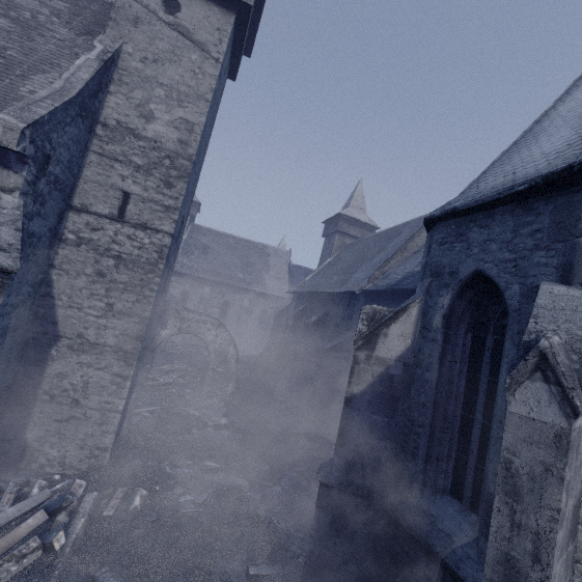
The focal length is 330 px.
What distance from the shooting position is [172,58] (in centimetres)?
942

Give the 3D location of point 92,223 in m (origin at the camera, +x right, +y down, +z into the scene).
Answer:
(-5.17, -1.78, 8.91)

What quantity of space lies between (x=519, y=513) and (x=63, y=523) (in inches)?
297

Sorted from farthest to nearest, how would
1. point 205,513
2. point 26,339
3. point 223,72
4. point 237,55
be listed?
point 237,55 → point 223,72 → point 26,339 → point 205,513

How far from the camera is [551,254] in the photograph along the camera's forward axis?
13.6ft

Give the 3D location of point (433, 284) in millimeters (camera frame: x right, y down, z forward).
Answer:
(2623, -119, 5974)

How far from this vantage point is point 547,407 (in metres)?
2.98

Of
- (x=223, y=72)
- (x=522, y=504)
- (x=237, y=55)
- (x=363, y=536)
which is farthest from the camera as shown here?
(x=237, y=55)

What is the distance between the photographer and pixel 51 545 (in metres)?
5.75

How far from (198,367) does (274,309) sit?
56.7 ft

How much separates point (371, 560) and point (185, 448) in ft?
22.6

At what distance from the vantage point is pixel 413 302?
6.17 metres

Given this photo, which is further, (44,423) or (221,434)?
(221,434)

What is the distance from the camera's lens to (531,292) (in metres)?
4.30

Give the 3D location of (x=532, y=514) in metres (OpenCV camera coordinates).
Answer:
(2.15, 1.98, 2.91)

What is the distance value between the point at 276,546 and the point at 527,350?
678cm

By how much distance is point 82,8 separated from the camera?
947 centimetres

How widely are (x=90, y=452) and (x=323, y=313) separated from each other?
14565 millimetres

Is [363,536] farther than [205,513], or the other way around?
[205,513]

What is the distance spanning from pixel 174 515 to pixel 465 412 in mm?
6347

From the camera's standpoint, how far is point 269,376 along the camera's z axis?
17386 millimetres

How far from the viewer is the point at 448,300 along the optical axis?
5637mm

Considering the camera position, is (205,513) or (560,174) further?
(205,513)
